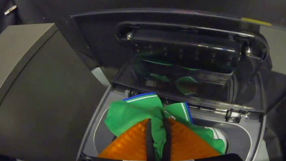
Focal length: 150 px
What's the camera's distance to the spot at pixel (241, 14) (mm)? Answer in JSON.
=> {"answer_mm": 452}
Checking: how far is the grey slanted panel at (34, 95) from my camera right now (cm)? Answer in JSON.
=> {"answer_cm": 25.6}
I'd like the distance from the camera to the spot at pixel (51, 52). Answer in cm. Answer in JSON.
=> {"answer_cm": 28.1}
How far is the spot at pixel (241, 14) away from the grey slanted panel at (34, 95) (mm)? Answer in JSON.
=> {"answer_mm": 711}
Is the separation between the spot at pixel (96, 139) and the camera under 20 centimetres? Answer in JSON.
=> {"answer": false}
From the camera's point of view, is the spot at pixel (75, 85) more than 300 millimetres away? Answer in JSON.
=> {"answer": true}
